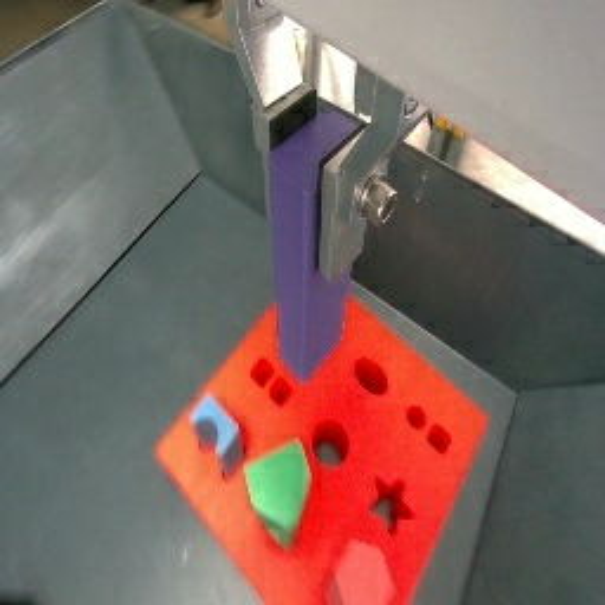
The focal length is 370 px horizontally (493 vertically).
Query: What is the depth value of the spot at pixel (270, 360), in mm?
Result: 386
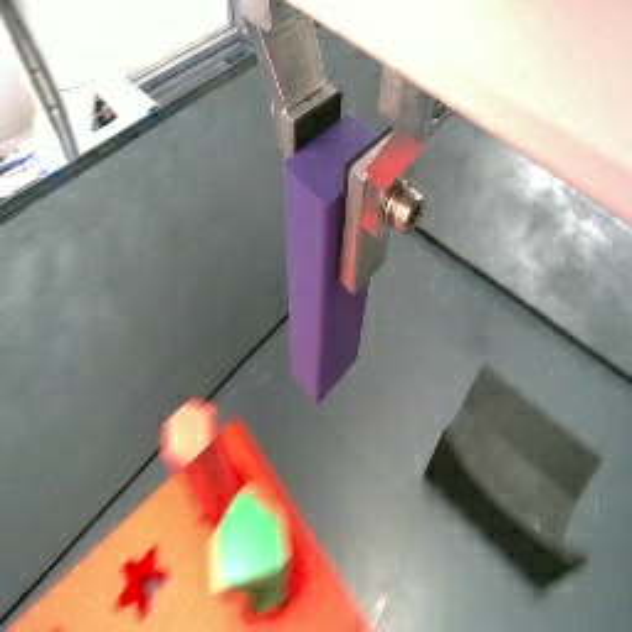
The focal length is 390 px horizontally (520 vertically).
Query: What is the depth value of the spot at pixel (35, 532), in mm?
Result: 337
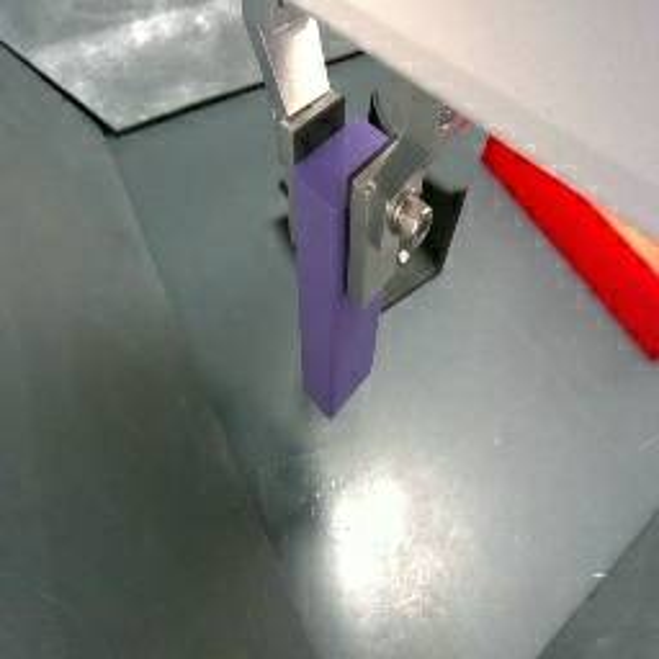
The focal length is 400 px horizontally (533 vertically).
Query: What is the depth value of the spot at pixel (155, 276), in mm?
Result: 337
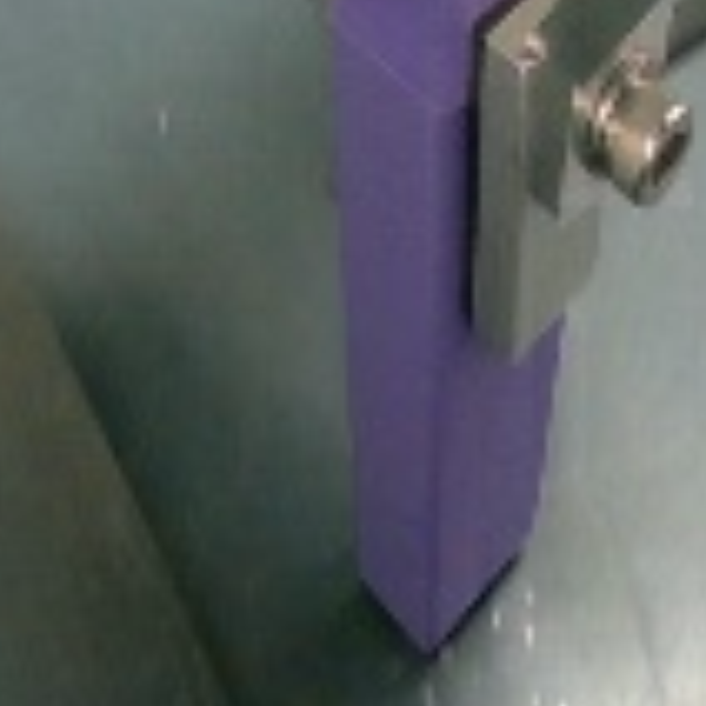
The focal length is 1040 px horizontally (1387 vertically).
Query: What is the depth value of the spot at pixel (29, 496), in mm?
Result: 190
